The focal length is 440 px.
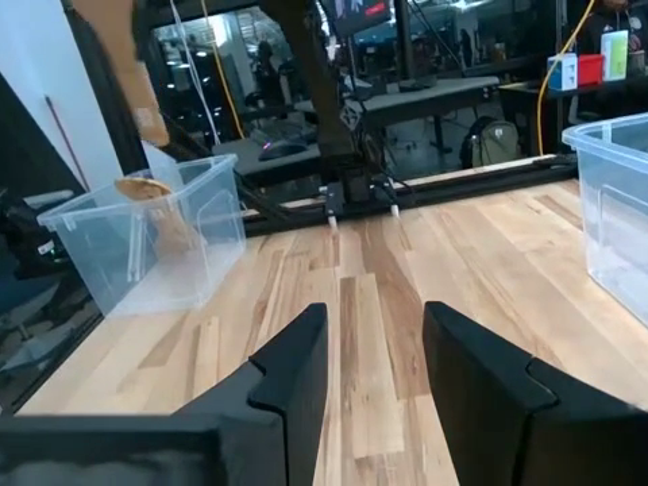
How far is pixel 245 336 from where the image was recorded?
1.553ft

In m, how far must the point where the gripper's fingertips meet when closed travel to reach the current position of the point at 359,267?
0.47

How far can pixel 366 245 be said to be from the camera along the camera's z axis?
0.64 m

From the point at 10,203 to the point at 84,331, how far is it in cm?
35.5

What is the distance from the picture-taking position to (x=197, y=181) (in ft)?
1.78

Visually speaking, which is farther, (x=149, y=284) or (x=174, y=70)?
(x=174, y=70)

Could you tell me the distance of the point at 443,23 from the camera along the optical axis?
3.53 metres

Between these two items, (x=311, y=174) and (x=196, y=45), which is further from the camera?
(x=196, y=45)

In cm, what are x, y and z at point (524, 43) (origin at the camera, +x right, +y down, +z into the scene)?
(163.3, -162.2, 346.2)

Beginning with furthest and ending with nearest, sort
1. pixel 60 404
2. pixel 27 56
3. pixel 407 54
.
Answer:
pixel 27 56 → pixel 407 54 → pixel 60 404

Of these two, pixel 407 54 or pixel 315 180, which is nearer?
pixel 315 180

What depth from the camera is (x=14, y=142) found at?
274.5 cm

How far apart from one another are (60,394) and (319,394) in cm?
45.3

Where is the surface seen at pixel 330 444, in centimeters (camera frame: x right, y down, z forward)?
(0.5, 14.5, 31.1)

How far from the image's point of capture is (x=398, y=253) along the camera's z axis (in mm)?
592

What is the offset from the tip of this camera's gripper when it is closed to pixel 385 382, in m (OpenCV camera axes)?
(0.036, 0.097, 0.250)

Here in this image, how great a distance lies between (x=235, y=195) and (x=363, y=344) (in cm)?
37.1

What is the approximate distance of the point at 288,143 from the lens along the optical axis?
1121mm

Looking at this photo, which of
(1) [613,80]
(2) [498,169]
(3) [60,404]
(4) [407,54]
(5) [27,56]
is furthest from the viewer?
(5) [27,56]

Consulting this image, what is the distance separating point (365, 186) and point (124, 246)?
39.9 centimetres

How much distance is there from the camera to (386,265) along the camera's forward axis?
565mm

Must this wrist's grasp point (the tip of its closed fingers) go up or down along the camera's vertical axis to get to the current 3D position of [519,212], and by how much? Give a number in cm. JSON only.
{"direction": "up", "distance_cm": 6.4}

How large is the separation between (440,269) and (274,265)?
0.801ft

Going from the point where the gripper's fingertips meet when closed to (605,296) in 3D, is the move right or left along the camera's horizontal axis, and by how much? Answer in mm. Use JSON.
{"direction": "right", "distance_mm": 252}

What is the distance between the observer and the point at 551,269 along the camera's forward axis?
1.533 feet

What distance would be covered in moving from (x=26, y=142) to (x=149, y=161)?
8.900 ft

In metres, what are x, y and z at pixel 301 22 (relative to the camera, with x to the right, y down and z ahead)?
(-0.030, -0.298, 0.586)
